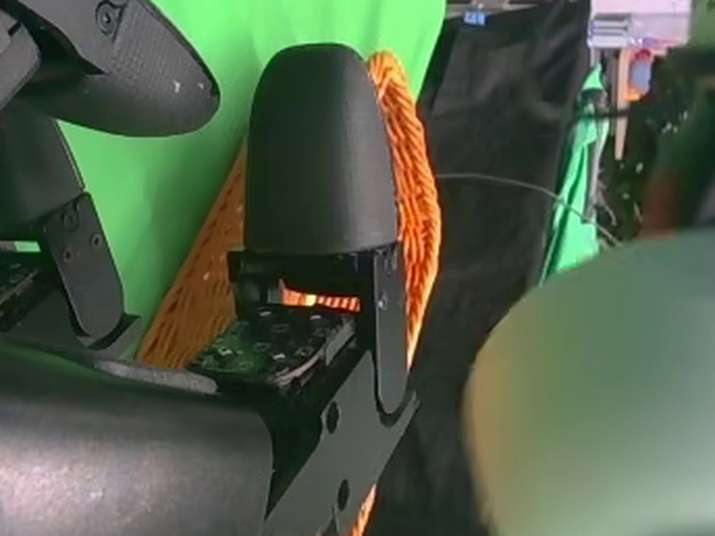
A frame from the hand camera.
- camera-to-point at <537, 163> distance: 113cm
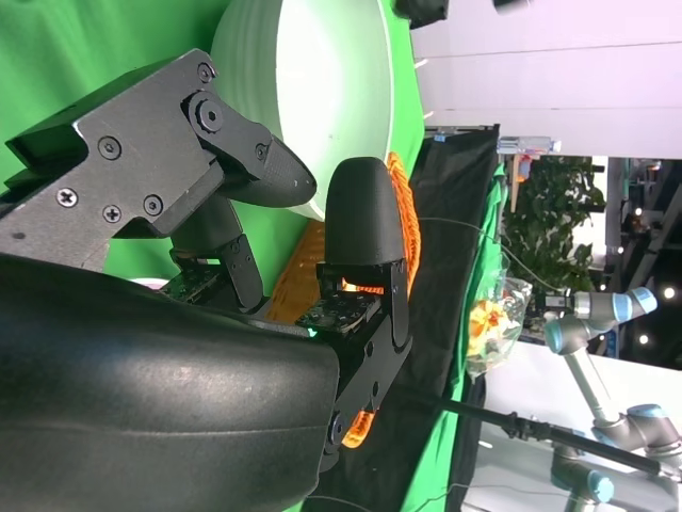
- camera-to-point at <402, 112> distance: 69cm
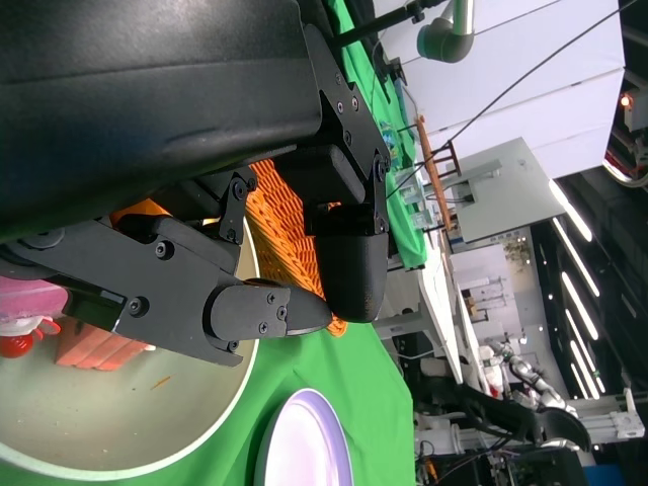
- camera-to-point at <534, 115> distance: 199cm
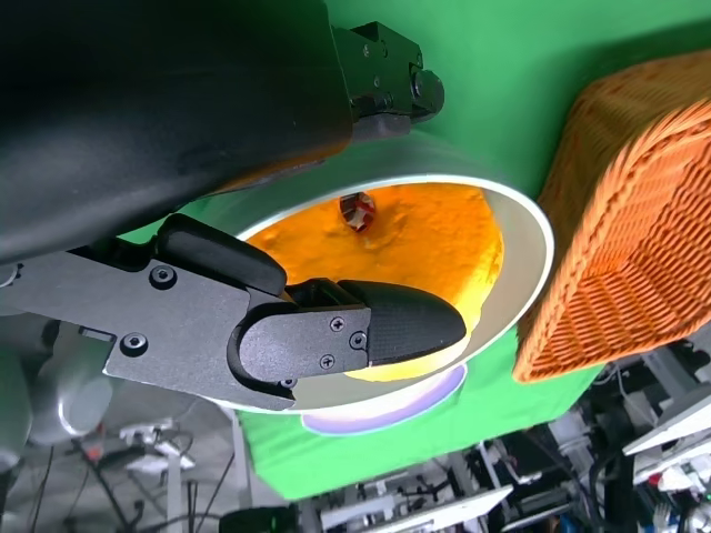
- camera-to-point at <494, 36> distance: 22cm
